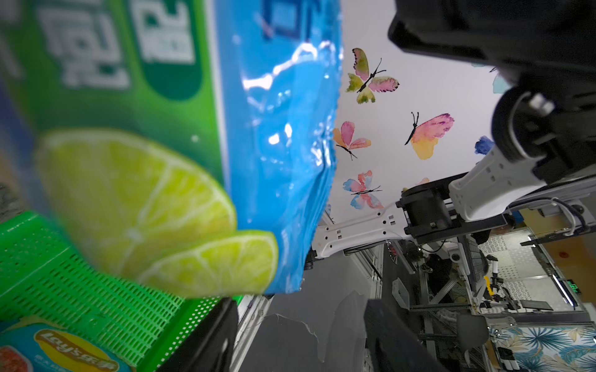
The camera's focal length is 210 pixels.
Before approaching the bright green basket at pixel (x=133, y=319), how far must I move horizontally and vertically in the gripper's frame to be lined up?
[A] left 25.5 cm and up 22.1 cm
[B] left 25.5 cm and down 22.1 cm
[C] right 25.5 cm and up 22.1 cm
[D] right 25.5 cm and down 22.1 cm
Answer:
B
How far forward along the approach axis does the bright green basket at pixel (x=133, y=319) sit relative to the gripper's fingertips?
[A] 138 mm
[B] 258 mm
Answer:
A
